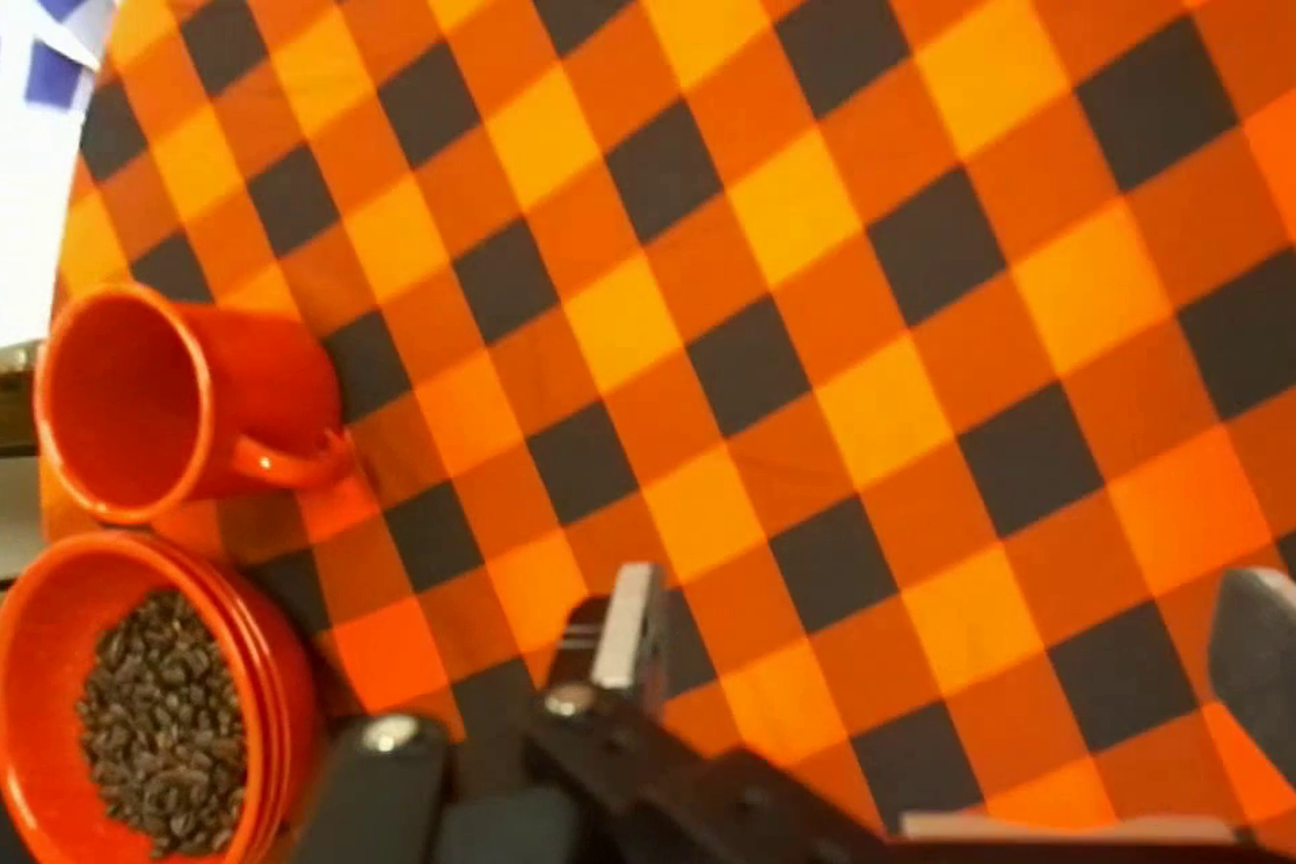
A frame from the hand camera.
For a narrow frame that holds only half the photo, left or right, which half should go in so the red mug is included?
left
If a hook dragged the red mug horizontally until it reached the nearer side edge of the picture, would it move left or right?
left
